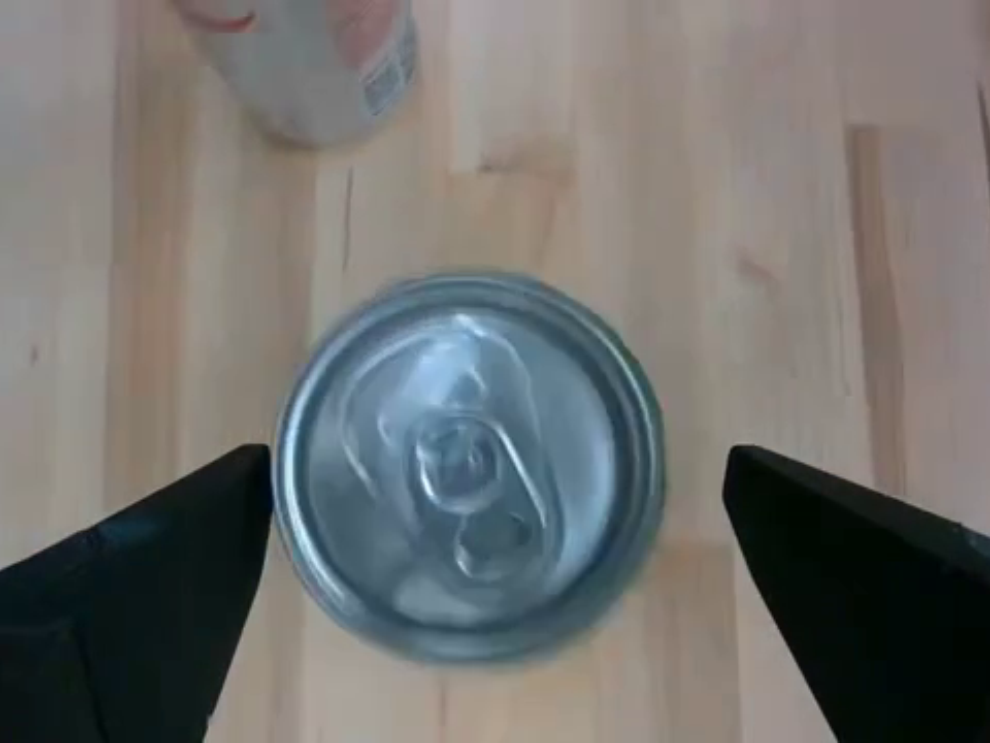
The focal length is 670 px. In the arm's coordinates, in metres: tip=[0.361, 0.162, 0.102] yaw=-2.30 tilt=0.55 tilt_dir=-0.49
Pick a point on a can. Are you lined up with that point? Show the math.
Can: pixel (469, 442)
Where the gripper would land: (518, 479)
Offset right in the image ≈ -0.007 m
Offset up in the image ≈ 0.006 m
Image right, in the arm's axes = (cos(yaw), sin(yaw)) = (cos(-2.30), sin(-2.30)) = (-0.666, -0.746)
Image up, in the arm's axes = (-sin(yaw), cos(yaw)) = (0.746, -0.666)
Move = offset right × image right + offset up × image up = -0.007 × (-0.666, -0.746) + 0.006 × (0.746, -0.666) = (0.009, 0.001) m
Goal = tip + move = (0.361, 0.162) + (0.009, 0.001) = (0.370, 0.163) m
Distance to move = √(0.009² + 0.001²) = 0.009 m
Lined up (within 0.02 m)? 0.009 < 0.02, so yes
